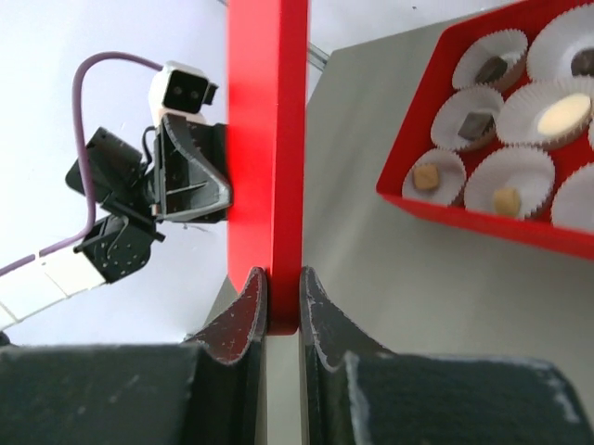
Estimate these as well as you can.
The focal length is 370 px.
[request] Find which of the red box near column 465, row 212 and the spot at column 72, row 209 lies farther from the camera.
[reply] the spot at column 72, row 209
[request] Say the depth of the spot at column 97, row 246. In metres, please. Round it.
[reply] 0.40 metres
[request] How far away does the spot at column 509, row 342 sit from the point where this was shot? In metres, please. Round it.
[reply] 0.29 metres
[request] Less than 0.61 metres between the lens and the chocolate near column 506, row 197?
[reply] yes
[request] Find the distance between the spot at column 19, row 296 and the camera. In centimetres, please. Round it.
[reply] 40 centimetres
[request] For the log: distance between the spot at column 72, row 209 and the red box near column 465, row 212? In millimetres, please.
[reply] 729 millimetres
